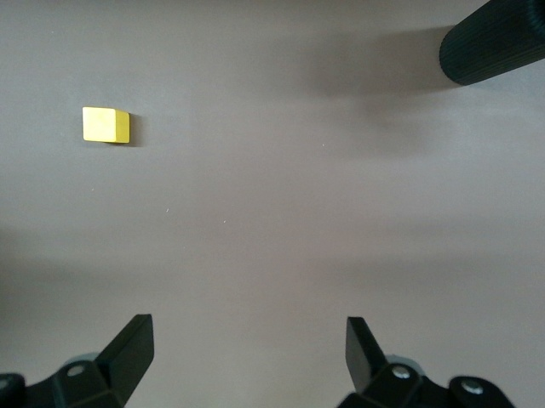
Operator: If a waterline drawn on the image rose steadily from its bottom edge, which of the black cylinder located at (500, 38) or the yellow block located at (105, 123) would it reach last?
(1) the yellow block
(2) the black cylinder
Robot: (2)
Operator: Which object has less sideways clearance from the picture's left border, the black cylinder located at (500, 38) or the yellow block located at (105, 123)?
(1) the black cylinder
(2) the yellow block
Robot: (2)
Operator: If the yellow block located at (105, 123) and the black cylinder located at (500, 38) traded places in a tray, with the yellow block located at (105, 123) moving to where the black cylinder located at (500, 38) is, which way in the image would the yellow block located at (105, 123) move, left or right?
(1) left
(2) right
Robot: (2)
